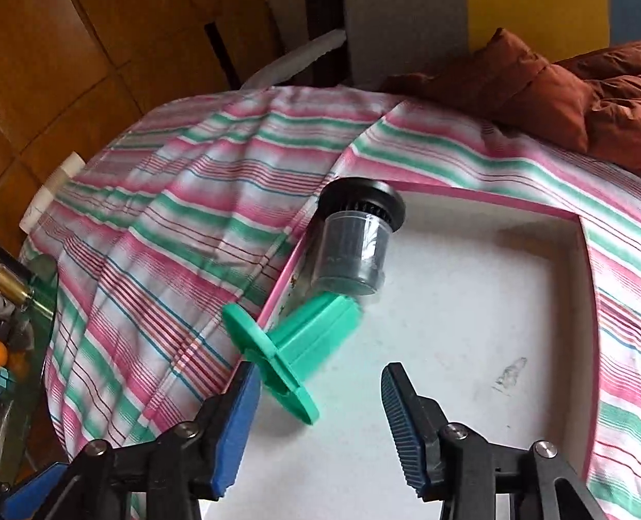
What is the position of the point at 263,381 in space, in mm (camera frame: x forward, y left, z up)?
(156, 30, -63)

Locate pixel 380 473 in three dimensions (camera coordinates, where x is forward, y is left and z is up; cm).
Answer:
(13.4, -3.1, -10.9)

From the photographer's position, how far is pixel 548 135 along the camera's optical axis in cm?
25.0

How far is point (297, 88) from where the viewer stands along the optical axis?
46.9 centimetres

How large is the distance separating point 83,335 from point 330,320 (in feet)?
0.816

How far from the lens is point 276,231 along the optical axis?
261 millimetres

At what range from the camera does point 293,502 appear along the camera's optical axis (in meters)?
0.133

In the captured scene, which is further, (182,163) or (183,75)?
(183,75)

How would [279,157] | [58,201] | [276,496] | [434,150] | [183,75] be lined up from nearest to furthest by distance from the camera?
[276,496] < [434,150] < [279,157] < [58,201] < [183,75]

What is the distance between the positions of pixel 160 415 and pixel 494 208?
0.905ft

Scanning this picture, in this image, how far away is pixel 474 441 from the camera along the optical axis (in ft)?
0.205

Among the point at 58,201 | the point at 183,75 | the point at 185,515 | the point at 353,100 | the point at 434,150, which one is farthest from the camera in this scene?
the point at 183,75

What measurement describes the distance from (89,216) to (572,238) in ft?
2.003

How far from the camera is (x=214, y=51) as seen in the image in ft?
3.173

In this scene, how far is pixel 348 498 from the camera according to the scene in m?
0.129

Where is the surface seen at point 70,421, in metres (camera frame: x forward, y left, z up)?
(0.193, 0.230, -0.141)

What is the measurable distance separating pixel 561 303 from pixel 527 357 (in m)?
0.047

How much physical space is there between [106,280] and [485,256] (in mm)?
355

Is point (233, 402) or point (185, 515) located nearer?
point (185, 515)

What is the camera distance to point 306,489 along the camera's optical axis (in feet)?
0.447

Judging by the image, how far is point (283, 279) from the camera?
19.3 centimetres

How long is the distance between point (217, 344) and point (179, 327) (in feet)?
0.147

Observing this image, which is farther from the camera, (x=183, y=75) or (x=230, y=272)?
(x=183, y=75)
